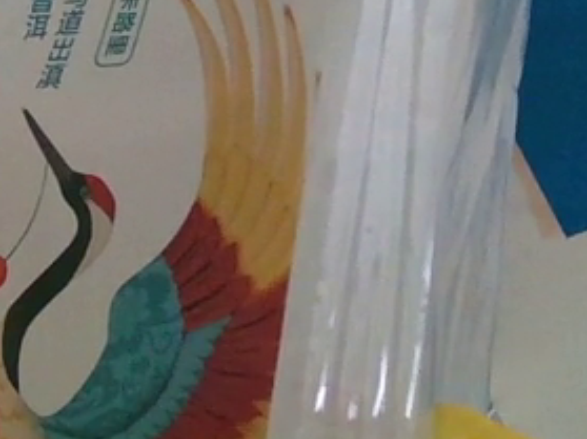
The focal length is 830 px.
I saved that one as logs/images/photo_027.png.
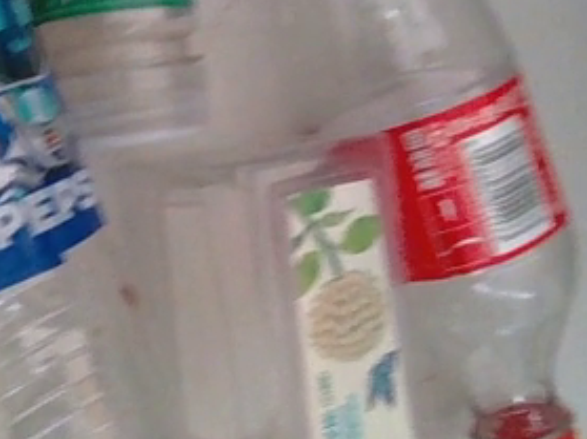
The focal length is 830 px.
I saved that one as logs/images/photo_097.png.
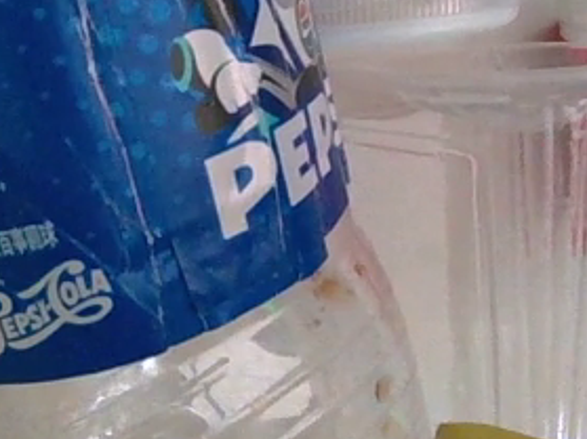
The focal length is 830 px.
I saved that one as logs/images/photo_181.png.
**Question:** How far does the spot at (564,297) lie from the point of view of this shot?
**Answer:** 113 millimeters

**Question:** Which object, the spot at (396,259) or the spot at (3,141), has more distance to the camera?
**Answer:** The spot at (396,259)

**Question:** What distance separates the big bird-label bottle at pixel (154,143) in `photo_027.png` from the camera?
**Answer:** 73 millimeters

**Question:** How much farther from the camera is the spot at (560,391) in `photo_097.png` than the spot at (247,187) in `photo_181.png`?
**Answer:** 272 millimeters

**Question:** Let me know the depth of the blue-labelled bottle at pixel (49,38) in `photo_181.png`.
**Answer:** 61 millimeters

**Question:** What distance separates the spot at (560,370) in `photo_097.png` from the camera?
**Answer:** 345 millimeters

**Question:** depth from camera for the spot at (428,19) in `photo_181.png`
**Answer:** 108 millimeters

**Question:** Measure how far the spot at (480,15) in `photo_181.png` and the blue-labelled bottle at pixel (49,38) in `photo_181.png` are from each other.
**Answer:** 70 millimeters

